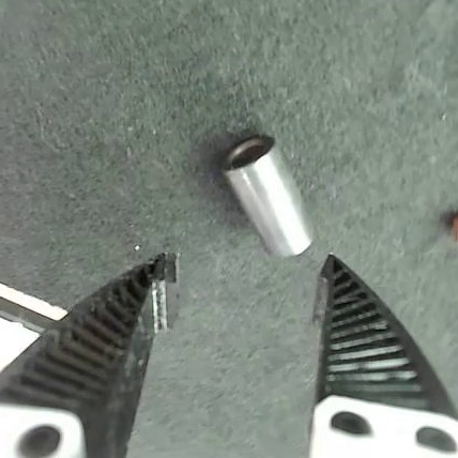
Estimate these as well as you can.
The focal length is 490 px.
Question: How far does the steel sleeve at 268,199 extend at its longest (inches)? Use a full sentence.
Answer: The estimate for the length of the steel sleeve at 268,199 is 1.7 in.

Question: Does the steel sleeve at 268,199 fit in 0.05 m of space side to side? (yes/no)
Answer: Yes

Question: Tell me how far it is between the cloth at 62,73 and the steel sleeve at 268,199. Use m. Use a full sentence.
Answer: In the real scene, the cloth at 62,73 and the steel sleeve at 268,199 are separated by 0.074 m, point to point.

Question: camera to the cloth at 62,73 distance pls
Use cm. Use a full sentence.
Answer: Looking through the camera, the cloth at 62,73 is about 14.9 cm away.

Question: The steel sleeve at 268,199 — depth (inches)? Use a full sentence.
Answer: Looking through the camera, the steel sleeve at 268,199 is about 6.0 in away.

